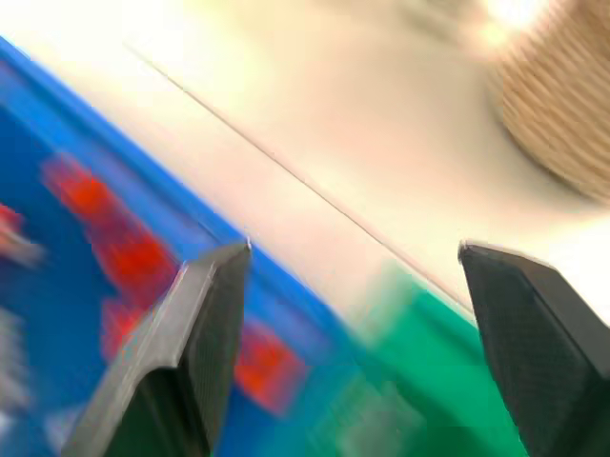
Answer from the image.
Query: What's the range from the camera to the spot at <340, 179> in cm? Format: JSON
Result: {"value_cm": 28.5}
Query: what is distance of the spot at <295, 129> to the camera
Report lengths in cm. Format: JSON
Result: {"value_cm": 30.2}
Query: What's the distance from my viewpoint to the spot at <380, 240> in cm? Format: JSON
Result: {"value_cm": 26.4}
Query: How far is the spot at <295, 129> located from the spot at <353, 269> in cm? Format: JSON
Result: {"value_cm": 12.6}
